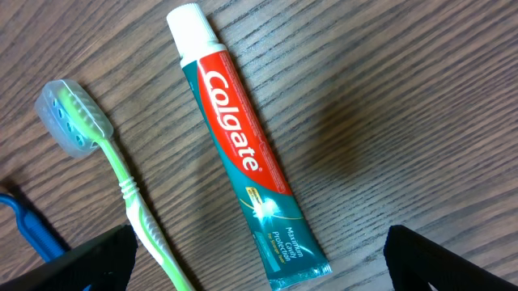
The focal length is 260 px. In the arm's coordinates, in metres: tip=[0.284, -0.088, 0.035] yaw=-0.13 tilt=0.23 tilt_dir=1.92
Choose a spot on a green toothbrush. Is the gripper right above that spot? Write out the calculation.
Green toothbrush: at (78, 124)
Where the gripper would land: (263, 204)
Gap right in the image ≈ -0.092 m
Gap up in the image ≈ 0.035 m
Image right, in the arm's axes = (cos(yaw), sin(yaw)) = (cos(-0.13), sin(-0.13)) = (0.992, -0.130)
Image up, in the arm's axes = (-sin(yaw), cos(yaw)) = (0.130, 0.992)
Move = gap right × image right + gap up × image up = -0.092 × (0.992, -0.130) + 0.035 × (0.130, 0.992) = (-0.087, 0.047) m
New position = tip + move = (0.284, -0.088) + (-0.087, 0.047) = (0.197, -0.041) m
Length of the move = √((-0.087)² + 0.047²) = 0.099 m
Lined up (within 0.02 m)? 0.099 ≥ 0.02, so no
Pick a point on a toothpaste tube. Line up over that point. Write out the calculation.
Toothpaste tube: at (295, 263)
Where the gripper would land: (263, 204)
Gap right in the image ≈ 0.017 m
Gap up in the image ≈ -0.034 m
Image right, in the arm's axes = (cos(yaw), sin(yaw)) = (cos(-0.13), sin(-0.13)) = (0.992, -0.130)
Image up, in the arm's axes = (-sin(yaw), cos(yaw)) = (0.130, 0.992)
Move = gap right × image right + gap up × image up = 0.017 × (0.992, -0.130) + (-0.034) × (0.130, 0.992) = (0.012, -0.036) m
New position = tip + move = (0.284, -0.088) + (0.012, -0.036) = (0.296, -0.124) m
Length of the move = √(0.012² + (-0.036)²) = 0.038 m
Lined up to begin with (within 0.02 m)? 0.038 ≥ 0.02, so no
